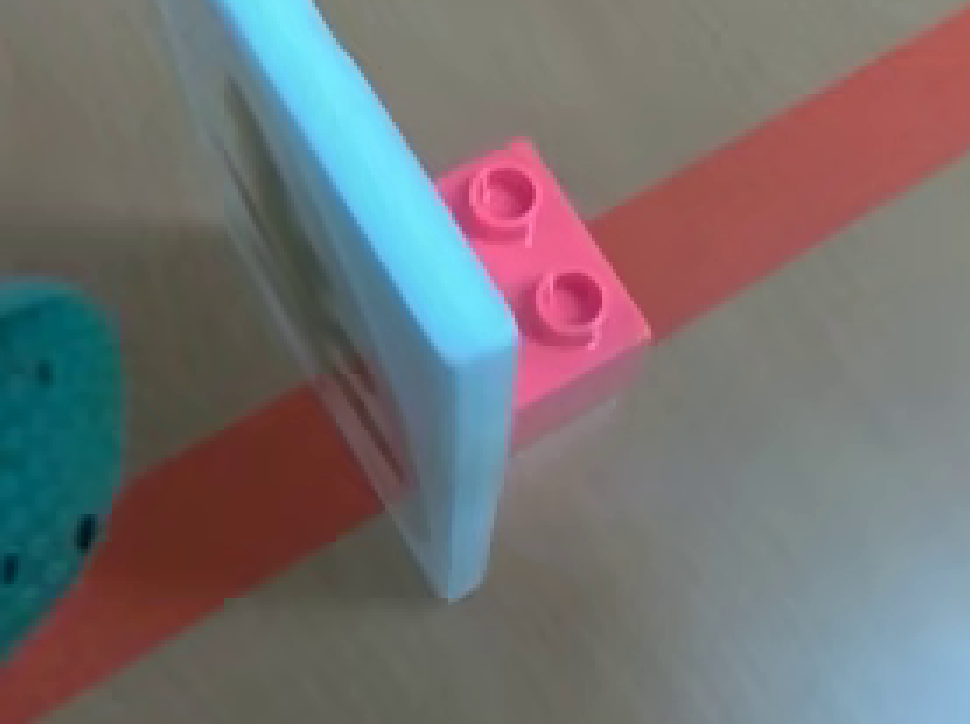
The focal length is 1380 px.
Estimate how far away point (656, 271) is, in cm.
19.5
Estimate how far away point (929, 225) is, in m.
0.20
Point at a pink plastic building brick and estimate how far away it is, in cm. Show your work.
Pixel: (583, 334)
Edge pixels: (508, 145), (590, 409)
Span in the image = sqrt((590 - 508)^2 + (409 - 145)^2) = 276 px
True span: about 3.5 cm
Depth = focal length * true span / span in the image = 1380 * 3.5 / 276 = 17.5 cm
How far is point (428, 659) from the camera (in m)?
0.17
